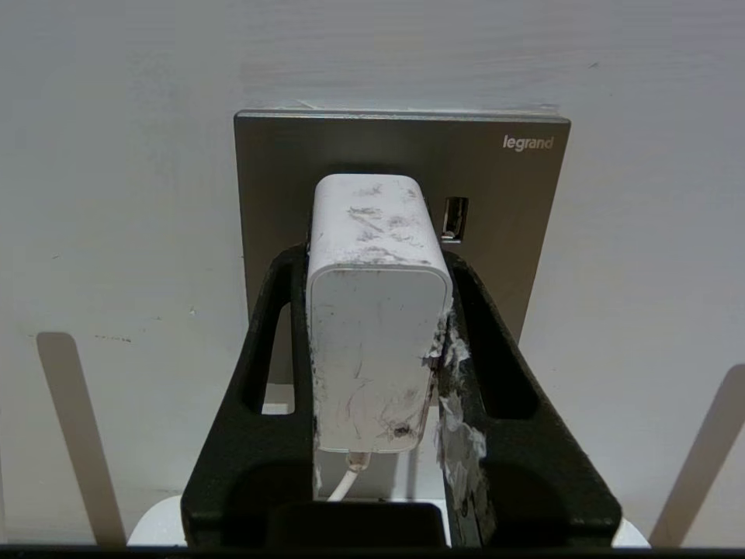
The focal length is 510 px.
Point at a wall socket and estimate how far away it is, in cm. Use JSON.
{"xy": [511, 225], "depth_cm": 15.0}
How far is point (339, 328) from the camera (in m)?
0.107
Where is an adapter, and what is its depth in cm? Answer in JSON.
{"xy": [376, 310], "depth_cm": 10.5}
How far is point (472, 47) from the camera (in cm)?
13.6
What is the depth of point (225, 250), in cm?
16.4
